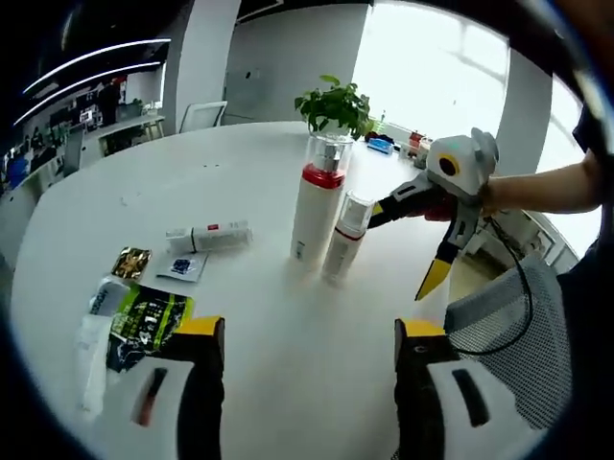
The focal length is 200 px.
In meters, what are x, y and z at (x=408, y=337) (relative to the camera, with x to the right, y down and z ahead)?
(0.049, 0.055, 0.083)

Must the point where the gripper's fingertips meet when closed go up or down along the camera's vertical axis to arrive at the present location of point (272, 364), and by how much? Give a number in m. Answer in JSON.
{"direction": "down", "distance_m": 0.075}

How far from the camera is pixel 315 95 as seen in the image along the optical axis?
765mm

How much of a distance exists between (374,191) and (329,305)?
1.261 ft

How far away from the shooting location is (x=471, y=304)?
0.208m

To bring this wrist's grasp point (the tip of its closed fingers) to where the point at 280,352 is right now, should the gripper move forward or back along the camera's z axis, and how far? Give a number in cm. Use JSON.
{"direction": "forward", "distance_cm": 4.3}

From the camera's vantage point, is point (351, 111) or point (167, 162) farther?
point (351, 111)

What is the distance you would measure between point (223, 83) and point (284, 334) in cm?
314.8

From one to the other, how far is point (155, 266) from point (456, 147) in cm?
38.8

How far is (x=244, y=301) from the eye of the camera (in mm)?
206

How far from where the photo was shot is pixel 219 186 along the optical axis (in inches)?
15.66

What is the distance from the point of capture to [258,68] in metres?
2.335

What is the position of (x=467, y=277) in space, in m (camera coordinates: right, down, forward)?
(1.505, 0.460, 1.466)

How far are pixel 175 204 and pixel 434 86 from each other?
2.475 meters

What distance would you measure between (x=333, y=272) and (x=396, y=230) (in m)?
0.214

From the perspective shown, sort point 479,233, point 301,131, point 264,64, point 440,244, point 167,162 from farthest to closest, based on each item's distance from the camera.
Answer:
1. point 264,64
2. point 479,233
3. point 301,131
4. point 167,162
5. point 440,244

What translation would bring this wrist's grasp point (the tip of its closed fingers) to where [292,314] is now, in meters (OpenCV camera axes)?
(-0.017, 0.042, 0.081)

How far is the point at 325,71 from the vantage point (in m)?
1.982

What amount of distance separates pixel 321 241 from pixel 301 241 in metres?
0.024

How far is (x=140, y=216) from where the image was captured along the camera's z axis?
27.4 cm

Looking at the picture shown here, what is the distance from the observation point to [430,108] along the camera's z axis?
1625mm

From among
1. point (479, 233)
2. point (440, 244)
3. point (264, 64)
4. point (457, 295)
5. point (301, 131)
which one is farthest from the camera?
point (264, 64)

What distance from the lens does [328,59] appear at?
6.168 feet

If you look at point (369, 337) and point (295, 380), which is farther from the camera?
point (369, 337)

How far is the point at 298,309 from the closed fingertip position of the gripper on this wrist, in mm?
96

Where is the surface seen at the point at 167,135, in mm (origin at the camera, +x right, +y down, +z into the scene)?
(-2031, -1333, 2107)

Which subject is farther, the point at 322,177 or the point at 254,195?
the point at 254,195
